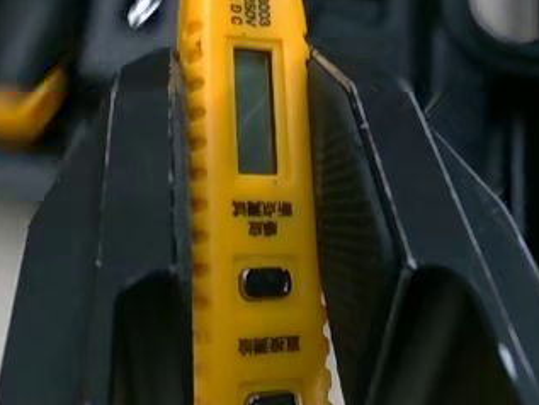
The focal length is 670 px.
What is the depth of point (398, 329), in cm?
6.1
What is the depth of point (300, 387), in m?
0.08
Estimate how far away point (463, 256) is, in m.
0.06
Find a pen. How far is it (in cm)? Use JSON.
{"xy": [252, 136], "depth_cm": 8.3}
